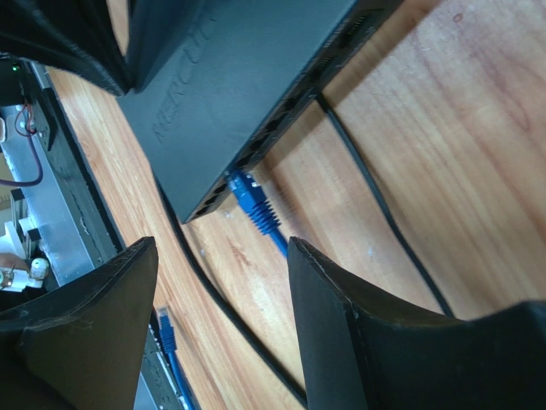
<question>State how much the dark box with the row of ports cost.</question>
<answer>The photo can't show what the box cost.</answer>
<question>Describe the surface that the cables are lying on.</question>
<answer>A light wood-grain surface</answer>
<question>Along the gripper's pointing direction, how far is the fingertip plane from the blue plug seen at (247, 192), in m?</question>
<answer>0.033 m</answer>
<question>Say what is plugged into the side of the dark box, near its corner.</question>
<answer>A blue network cable</answer>
